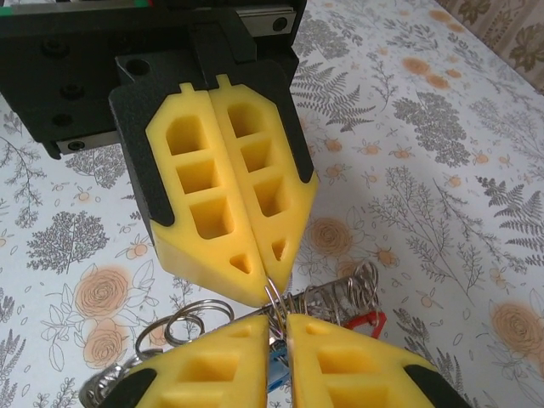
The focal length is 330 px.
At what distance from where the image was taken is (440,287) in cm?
28.7

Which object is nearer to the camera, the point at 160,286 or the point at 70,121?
the point at 70,121

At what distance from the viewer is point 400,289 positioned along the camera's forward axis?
0.28 m

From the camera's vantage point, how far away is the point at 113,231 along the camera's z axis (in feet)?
0.94

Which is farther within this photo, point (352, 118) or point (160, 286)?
point (352, 118)

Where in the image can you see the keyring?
(274, 297)

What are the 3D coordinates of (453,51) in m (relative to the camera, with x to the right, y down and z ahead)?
(0.280, -0.238, 0.514)

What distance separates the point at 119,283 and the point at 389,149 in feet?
1.01

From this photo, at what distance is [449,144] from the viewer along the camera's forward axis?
0.39 metres

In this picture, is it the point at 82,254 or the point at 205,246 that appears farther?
the point at 82,254

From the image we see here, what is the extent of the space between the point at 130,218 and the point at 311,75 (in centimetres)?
29.6

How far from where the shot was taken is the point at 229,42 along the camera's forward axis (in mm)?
99

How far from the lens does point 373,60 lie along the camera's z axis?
1.567 ft

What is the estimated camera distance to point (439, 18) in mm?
573

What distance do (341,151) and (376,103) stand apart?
0.346 feet

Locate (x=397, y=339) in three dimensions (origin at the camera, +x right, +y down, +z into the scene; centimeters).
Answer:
(9.7, 10.7, 25.9)

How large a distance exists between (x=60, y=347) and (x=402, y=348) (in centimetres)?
25.3

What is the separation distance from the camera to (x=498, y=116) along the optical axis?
0.43m
